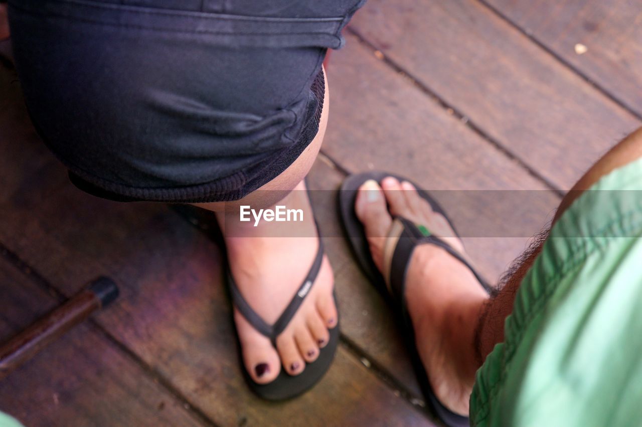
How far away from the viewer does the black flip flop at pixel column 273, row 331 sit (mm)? 620
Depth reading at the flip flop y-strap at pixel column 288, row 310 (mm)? 623
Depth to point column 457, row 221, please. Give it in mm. 679
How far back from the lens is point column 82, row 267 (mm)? 626
